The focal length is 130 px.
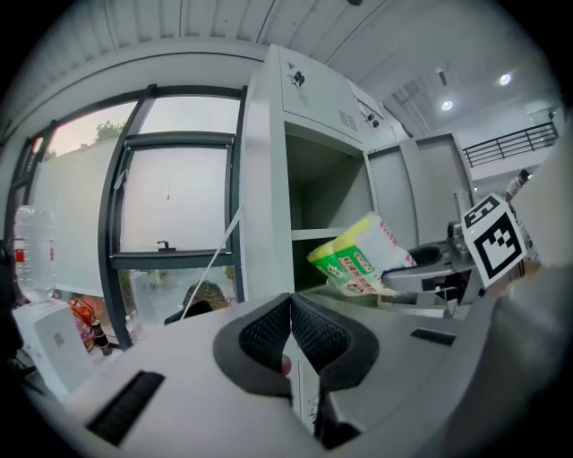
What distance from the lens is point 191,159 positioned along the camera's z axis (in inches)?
29.07

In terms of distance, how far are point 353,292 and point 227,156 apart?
1.033 m

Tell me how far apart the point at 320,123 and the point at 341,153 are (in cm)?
13.4

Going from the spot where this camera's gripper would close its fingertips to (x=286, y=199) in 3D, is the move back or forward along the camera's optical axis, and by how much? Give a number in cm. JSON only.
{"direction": "forward", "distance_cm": 9.2}

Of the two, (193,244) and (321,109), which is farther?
(193,244)

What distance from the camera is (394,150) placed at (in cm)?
26.6

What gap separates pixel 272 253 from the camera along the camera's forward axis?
19.1 cm

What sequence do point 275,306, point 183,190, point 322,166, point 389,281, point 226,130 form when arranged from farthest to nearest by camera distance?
point 226,130 → point 183,190 → point 322,166 → point 389,281 → point 275,306

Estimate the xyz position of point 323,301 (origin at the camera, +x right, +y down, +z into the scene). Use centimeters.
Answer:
(2.6, 5.4, 8.9)

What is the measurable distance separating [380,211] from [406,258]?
18.9 cm

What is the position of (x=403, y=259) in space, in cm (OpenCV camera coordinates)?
(16.1, 4.4, 15.1)

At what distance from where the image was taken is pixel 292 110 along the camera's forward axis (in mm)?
231

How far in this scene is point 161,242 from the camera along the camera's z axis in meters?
0.646

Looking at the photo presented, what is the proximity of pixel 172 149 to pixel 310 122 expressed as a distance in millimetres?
996

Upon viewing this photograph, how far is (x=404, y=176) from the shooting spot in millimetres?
256

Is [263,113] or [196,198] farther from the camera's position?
[196,198]

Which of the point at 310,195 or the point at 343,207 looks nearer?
the point at 343,207

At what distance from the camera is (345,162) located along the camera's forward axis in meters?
0.403

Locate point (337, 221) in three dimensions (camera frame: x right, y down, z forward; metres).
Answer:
(0.174, -0.024, 0.457)

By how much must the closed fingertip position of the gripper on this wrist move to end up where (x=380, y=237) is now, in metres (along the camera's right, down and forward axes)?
(0.110, -0.042, 0.043)

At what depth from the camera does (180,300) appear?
71.4cm

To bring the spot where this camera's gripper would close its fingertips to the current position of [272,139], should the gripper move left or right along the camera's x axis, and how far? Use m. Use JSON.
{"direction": "left", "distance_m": 0.033}

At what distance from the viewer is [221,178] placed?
0.822 m

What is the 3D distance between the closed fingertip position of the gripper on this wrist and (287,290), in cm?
8.8

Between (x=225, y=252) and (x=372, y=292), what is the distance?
777 millimetres

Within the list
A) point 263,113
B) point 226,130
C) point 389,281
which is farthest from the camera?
point 226,130

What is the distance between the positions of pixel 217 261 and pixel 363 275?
782mm
